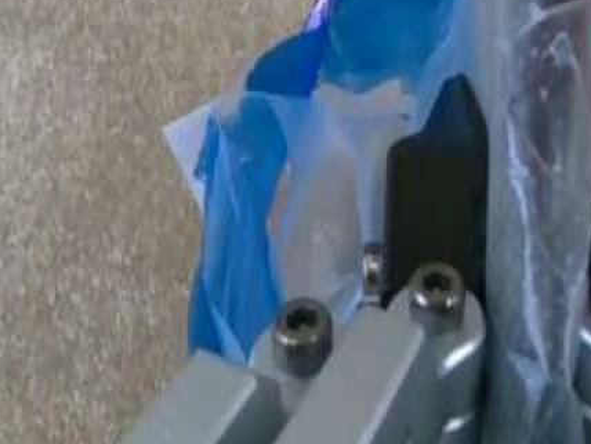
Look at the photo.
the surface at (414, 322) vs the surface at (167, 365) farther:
surface at (167, 365)
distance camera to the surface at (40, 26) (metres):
0.407
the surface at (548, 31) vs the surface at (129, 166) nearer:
surface at (548, 31)
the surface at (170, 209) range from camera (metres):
0.388
